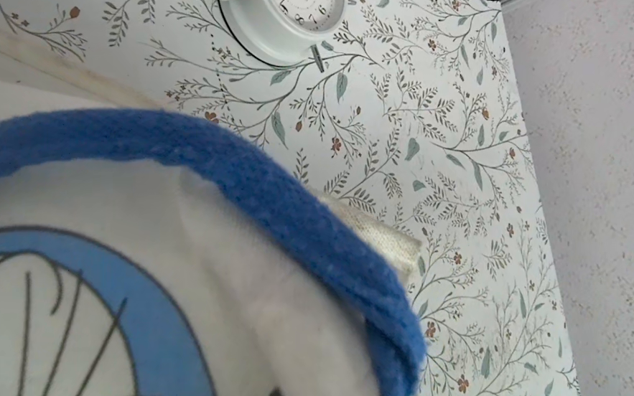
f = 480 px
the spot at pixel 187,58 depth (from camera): 0.37 metres
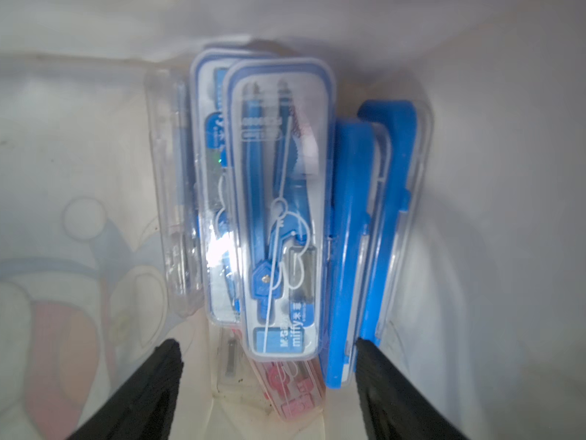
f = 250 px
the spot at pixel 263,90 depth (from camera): 0.11 metres
